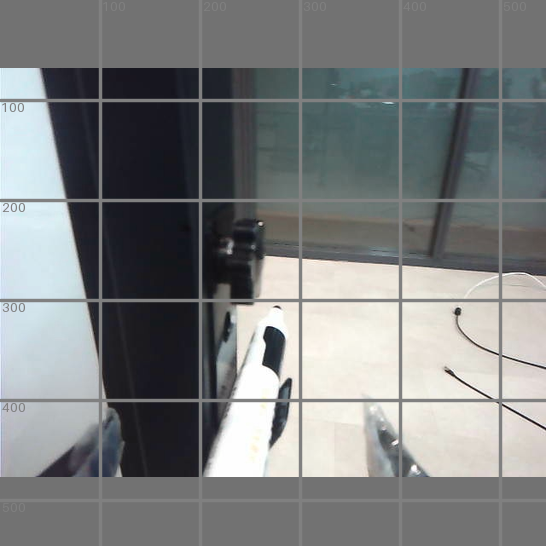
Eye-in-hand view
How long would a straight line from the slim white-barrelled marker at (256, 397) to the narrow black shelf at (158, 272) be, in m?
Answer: 0.05
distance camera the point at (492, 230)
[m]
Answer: 2.09
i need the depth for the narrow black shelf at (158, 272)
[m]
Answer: 0.09
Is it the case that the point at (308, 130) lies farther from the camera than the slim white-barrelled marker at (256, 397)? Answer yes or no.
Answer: Yes.
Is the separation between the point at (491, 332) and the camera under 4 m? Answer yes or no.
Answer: Yes.
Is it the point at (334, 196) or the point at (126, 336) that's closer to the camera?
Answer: point at (126, 336)
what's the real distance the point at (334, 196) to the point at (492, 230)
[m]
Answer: 0.86
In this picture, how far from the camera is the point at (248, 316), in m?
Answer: 1.65
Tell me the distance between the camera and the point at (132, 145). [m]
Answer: 0.07
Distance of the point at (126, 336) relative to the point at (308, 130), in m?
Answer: 2.00
